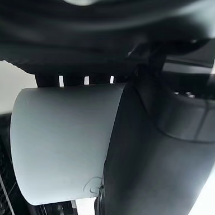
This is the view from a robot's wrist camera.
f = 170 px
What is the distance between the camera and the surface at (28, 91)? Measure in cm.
The depth of the surface at (28, 91) is 9.4 centimetres.
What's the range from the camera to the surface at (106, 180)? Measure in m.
The surface at (106, 180) lies at roughly 0.082 metres from the camera.
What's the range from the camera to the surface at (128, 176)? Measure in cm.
From the lens, the surface at (128, 176) is about 6.5 centimetres away.
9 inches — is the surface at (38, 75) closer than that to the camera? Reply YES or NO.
YES
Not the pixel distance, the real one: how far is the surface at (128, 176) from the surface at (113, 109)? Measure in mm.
The estimated distance from the surface at (113, 109) to the surface at (128, 176) is 34 millimetres.
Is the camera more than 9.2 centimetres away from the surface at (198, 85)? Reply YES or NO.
NO
